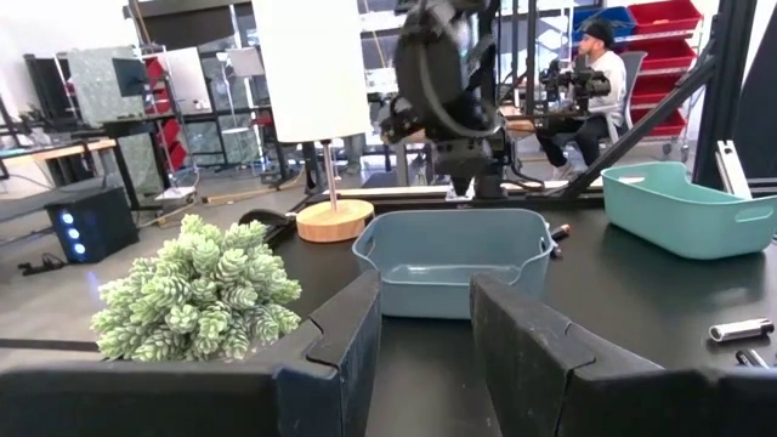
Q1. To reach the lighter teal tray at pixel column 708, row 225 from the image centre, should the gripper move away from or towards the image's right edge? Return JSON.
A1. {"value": "towards"}

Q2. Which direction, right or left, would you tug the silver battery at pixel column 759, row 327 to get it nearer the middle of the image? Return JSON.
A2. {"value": "left"}

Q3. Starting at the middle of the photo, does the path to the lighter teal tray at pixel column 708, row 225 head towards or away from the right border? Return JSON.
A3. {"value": "towards"}

